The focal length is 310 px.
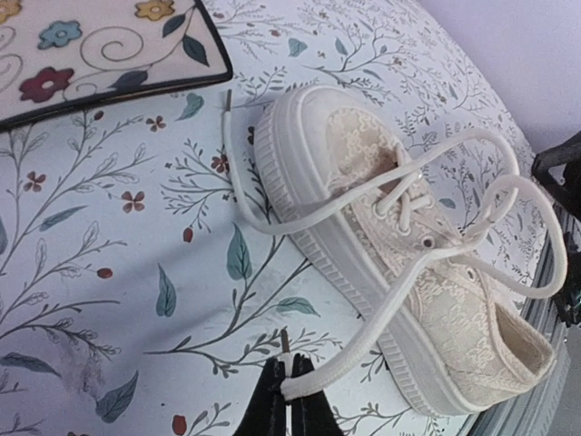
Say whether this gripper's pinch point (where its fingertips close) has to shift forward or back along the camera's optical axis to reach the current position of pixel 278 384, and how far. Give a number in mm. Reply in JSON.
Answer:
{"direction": "back", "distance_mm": 19}

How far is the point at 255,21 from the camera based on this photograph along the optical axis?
0.838 ft

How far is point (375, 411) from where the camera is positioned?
0.533ft

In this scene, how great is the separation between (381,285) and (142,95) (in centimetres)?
18.4

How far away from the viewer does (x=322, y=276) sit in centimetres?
18.4

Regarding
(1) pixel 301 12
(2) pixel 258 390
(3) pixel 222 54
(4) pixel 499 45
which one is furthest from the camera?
(4) pixel 499 45

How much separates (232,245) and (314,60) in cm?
19.4

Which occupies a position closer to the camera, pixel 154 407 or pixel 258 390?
pixel 258 390

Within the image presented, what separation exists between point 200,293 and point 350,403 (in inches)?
4.34

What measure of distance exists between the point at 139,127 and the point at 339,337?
0.579 feet

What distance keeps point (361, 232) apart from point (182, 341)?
4.11 inches

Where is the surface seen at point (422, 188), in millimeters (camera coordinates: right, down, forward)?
(81, -15, 174)

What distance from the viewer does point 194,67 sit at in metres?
0.187

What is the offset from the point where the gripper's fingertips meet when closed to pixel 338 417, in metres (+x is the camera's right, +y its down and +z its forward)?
(0.029, 0.067, 0.059)

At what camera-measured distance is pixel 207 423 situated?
127mm

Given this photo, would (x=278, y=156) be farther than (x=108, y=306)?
Yes

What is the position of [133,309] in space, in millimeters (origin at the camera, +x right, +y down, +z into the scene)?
(-76, 47, 136)

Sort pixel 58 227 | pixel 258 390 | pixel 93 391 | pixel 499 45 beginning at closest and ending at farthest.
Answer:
pixel 258 390 → pixel 93 391 → pixel 58 227 → pixel 499 45

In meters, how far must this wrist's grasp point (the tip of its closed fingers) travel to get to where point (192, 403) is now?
0.072

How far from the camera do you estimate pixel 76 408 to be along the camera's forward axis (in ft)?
0.341

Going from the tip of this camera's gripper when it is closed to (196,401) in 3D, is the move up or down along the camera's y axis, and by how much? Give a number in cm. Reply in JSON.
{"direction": "down", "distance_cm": 4.2}

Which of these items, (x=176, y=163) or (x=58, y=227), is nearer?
(x=58, y=227)

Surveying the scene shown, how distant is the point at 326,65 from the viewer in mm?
267

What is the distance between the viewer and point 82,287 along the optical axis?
12.8 centimetres

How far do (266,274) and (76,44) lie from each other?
8.13 inches

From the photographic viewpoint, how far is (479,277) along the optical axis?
0.480 feet

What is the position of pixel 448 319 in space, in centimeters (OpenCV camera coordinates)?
(8.2, 5.4, 13.7)
